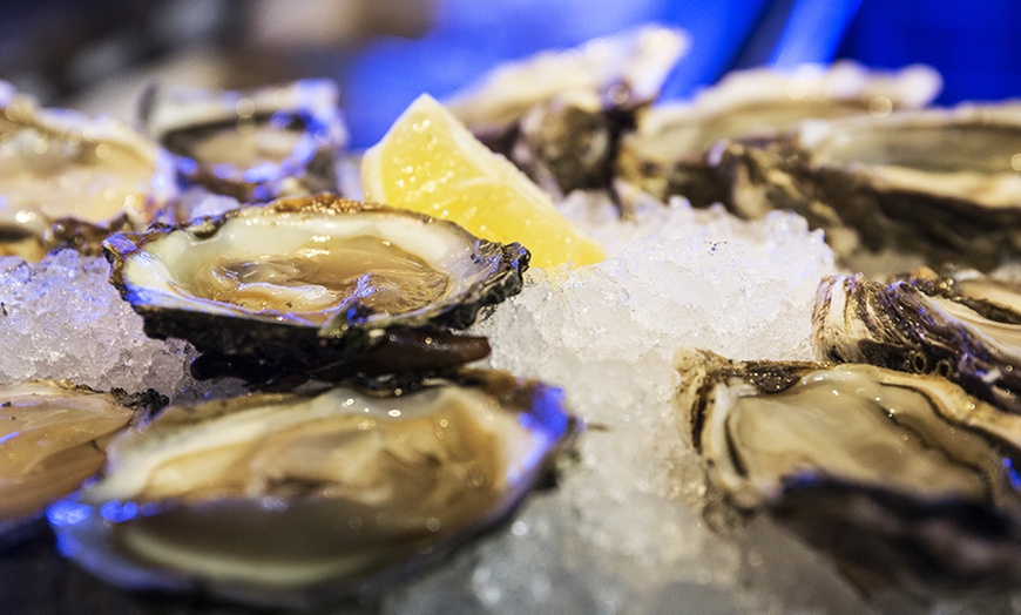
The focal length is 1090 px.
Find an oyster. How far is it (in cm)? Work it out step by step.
Pixel: (311, 490)
Edge pixels: (58, 536), (569, 438)
Size in pixels = sqrt((569 - 58)^2 + (536 - 438)^2) = 520 px
Real size: about 8.4 cm
Depth = focal length * real size / size in pixels = 1090 * 8.4 / 520 = 17.6 cm
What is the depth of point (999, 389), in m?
0.194
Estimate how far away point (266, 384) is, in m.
0.203
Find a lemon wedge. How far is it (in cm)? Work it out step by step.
Pixel: (467, 186)
Edge pixels: (383, 139), (601, 258)
Size in pixels = sqrt((601 - 383)^2 + (258 - 139)^2) = 248 px
Real size: about 6.1 cm
Depth = focal length * real size / size in pixels = 1090 * 6.1 / 248 = 26.8 cm
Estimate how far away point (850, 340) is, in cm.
21.8
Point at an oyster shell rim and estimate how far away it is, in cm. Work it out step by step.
Pixel: (328, 589)
Edge pixels: (88, 570), (581, 430)
Size in pixels = sqrt((581 - 88)^2 + (570 - 430)^2) = 512 px
Real size: about 7.9 cm
Depth = focal length * real size / size in pixels = 1090 * 7.9 / 512 = 16.8 cm
